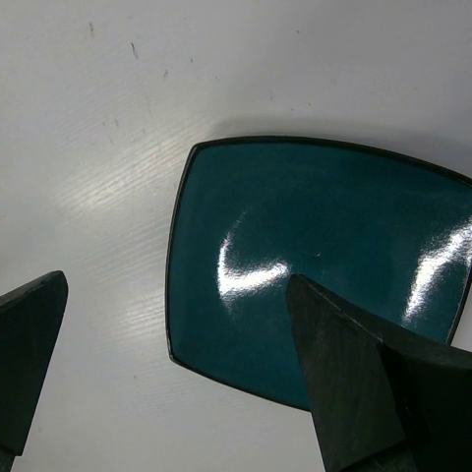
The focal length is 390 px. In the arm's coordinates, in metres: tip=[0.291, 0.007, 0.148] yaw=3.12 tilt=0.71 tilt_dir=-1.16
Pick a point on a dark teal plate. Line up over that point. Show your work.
Dark teal plate: pixel (381, 225)
Spot straight below the gripper: (242, 222)
Offset right in the image: about 0.083 m
Offset up in the image: about 0.003 m
Image right, in the arm's axes = (cos(yaw), sin(yaw)) = (cos(3.12), sin(3.12)) = (-1.000, 0.022)
Image up, in the arm's axes = (-sin(yaw), cos(yaw)) = (-0.022, -1.000)
Move = offset right * image right + offset up * image up = 0.083 * (-1.000, 0.022) + 0.003 * (-0.022, -1.000) = (-0.083, -0.001) m
New position = tip + move = (0.291, 0.007) + (-0.083, -0.001) = (0.208, 0.006) m
Distance to move = sqrt((-0.083)^2 + (-0.001)^2) = 0.083 m
Already lined up (within 0.02 m)? 0.083 >= 0.02, so no
